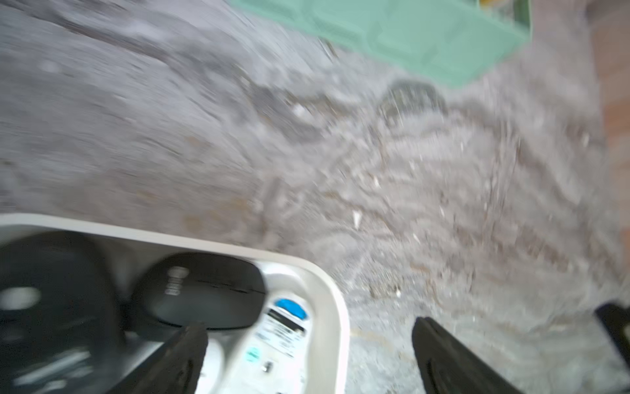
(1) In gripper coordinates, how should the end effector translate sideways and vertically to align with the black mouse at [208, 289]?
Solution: left: 7.1 cm / down: 3.4 cm
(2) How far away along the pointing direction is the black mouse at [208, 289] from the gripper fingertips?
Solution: 5.0 cm
